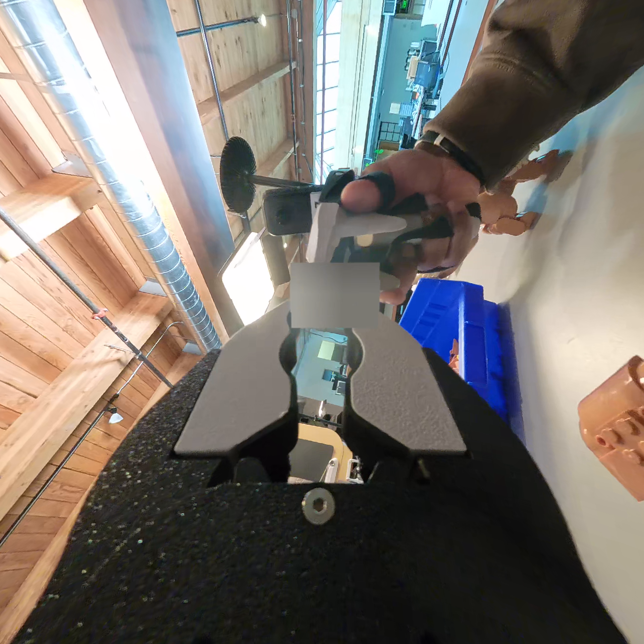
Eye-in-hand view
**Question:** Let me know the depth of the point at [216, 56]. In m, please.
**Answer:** 3.347 m

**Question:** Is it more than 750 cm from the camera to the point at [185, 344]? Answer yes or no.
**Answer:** No

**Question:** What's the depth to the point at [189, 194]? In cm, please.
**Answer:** 229.4 cm

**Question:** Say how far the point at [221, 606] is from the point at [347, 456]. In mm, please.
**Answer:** 650 mm

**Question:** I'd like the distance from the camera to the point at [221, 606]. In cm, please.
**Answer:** 3.9 cm

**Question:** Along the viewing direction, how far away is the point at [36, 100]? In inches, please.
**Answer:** 69.7 in

